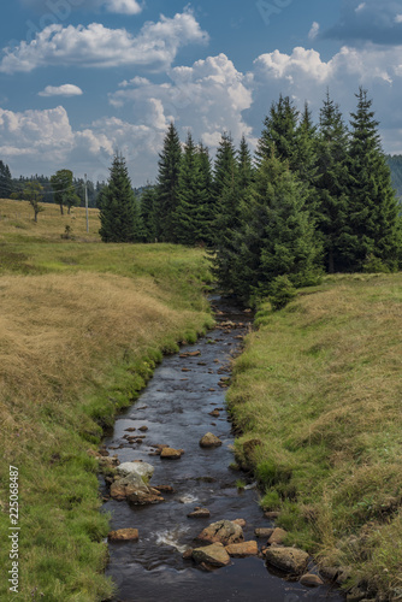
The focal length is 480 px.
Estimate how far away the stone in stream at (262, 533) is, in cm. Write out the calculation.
Edges: (254, 530), (273, 531)
True size ≈ 39.0 cm
Size in the image = √((273 − 254)² + (531 − 530)²) = 19 px
Distance = focal length × true size ÷ size in the image = 480 × 39.0 ÷ 19 = 985.3 cm
